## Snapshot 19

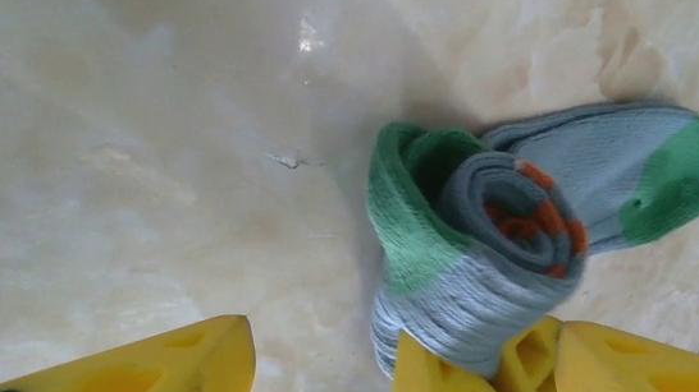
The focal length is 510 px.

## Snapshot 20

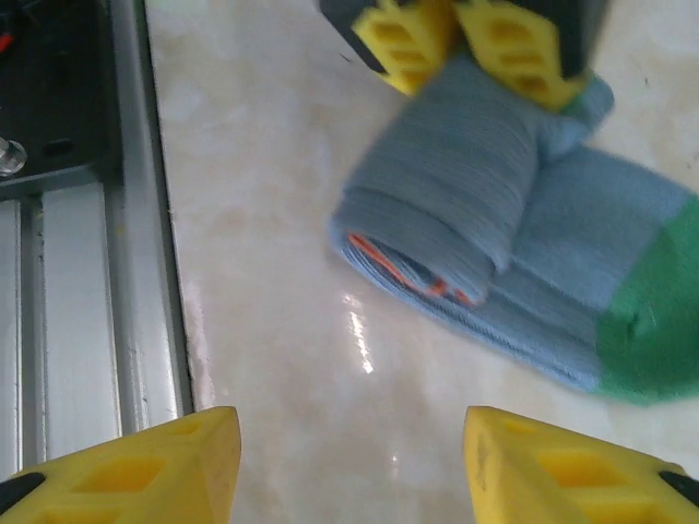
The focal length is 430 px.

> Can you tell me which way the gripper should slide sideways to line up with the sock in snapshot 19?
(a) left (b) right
b
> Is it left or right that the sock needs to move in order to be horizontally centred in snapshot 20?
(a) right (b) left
b
